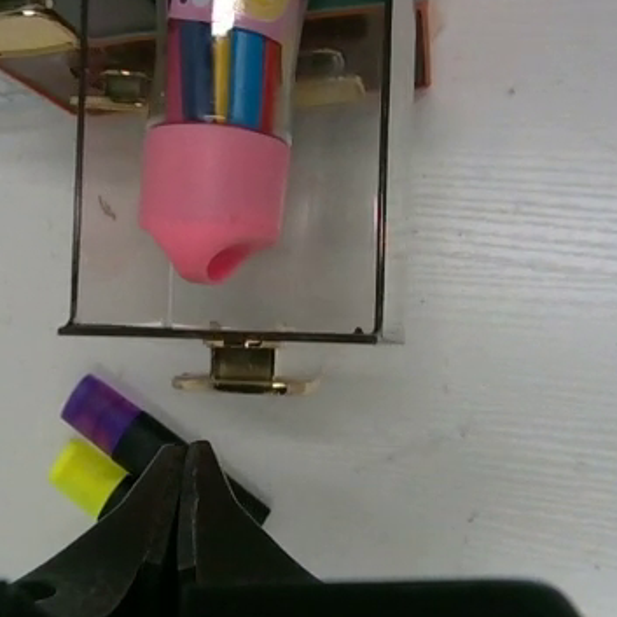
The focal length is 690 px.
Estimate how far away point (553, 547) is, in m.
0.269
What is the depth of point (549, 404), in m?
0.269
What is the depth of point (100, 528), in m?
0.097
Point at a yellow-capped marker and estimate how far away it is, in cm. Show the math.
Location: (88, 476)
Edges: (71, 500), (106, 456)
Size in the image = √((106 − 71)² + (500 − 456)²) = 56 px
Actual size ≈ 2.7 cm
Distance from the camera = focal length × actual size ÷ size in the image = 690 × 2.7 ÷ 56 = 33.3 cm
